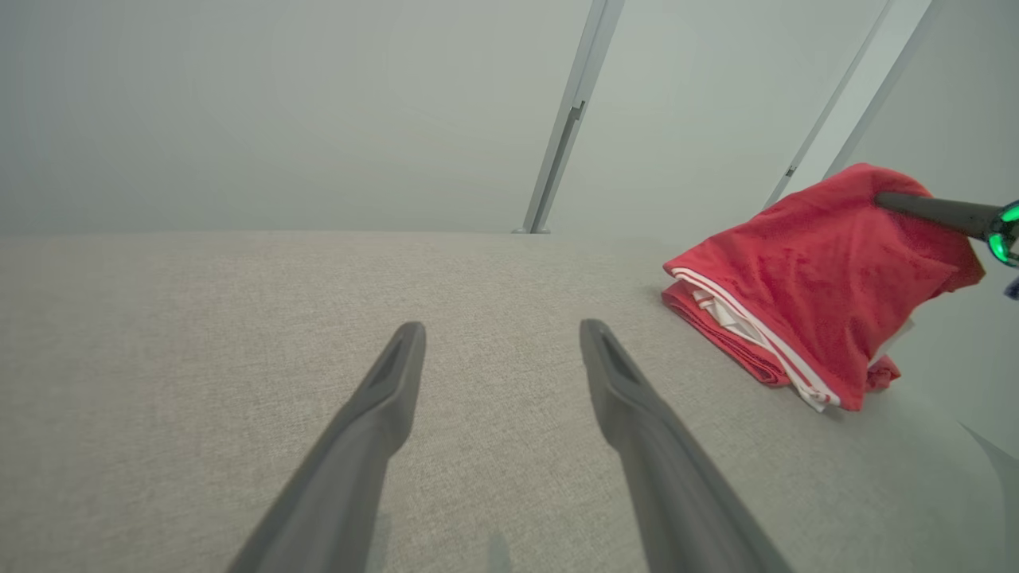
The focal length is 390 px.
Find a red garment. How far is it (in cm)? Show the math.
Position in the image: (822, 271)
Endpoints: (743, 364), (904, 175)
Apparent span = sqrt((904 - 743)**2 + (364 - 175)**2) = 248 px
Actual span ~ 19.8 cm
Depth = focal length * actual span / apparent span = 390 * 19.8 / 248 = 31.1 cm
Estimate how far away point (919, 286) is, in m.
0.270
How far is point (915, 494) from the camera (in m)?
0.259
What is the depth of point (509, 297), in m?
0.304
